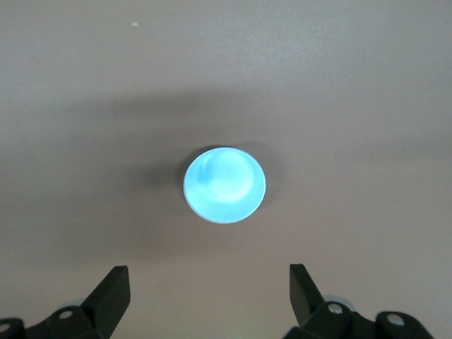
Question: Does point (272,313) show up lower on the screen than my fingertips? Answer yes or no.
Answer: Yes.

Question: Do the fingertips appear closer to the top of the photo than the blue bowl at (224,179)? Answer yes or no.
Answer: No.

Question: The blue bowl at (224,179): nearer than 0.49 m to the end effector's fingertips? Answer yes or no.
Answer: Yes.

